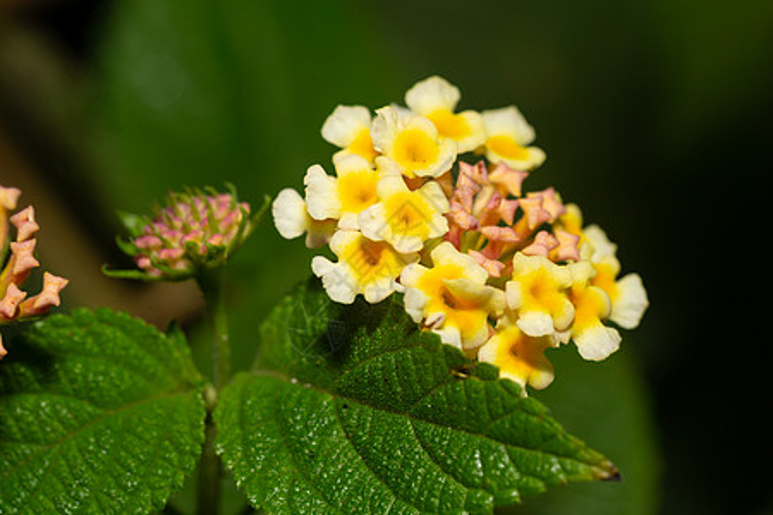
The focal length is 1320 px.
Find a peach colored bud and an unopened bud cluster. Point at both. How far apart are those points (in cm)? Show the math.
Peach colored bud: pixel (45, 296), depth ≈ 11.1 cm
Unopened bud cluster: pixel (188, 234), depth ≈ 12.1 cm
Gap in the image plane ≈ 1.2 cm
Depth gap = 12.1 - 11.1 = 1.0 cm
Total distance = sqrt(gap in the image plane^2 + depth gap^2) = sqrt(1.2^2 + 1.0^2) = 1.6 cm
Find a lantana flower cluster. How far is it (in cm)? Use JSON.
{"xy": [459, 232], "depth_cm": 11.5}
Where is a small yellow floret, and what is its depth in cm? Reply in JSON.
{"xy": [452, 297], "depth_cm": 10.9}
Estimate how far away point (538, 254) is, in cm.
11.4
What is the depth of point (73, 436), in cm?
12.0
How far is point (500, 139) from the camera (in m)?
0.13
